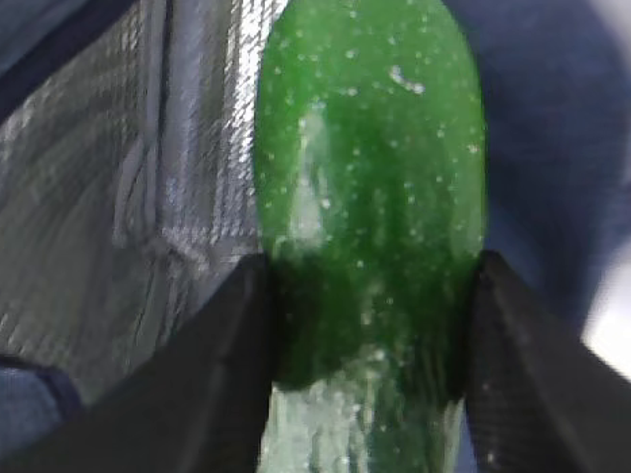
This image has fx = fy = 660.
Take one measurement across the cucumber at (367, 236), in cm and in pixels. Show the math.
True size ≈ 3.8 cm
Edges: (259, 236), (484, 237)
Apparent size = √((484 − 259)² + (237 − 236)²) = 225 px
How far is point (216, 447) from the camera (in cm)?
7.5
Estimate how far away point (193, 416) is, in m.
0.070
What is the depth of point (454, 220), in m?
0.106
